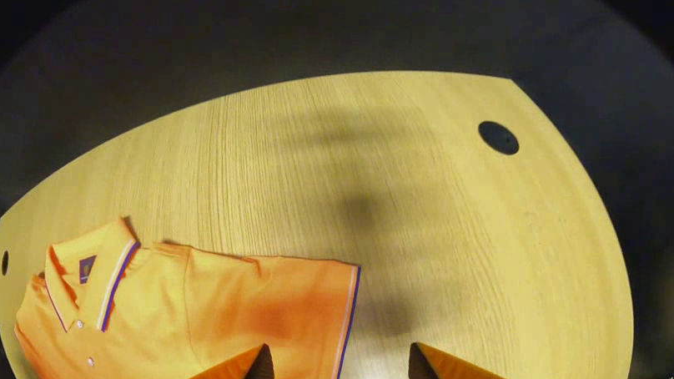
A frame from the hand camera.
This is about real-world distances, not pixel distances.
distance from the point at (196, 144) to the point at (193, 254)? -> 15 cm
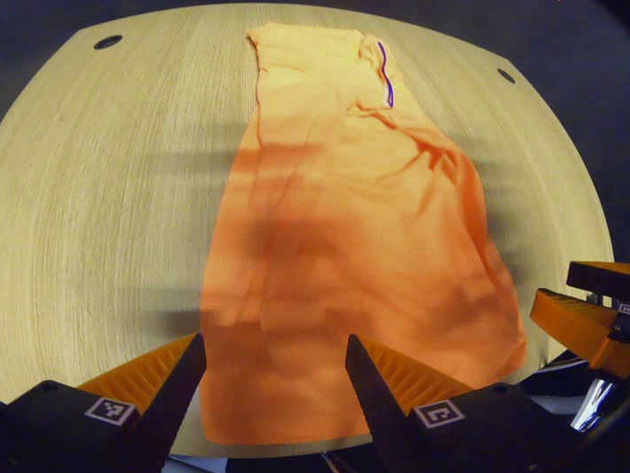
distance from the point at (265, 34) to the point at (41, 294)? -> 49 cm
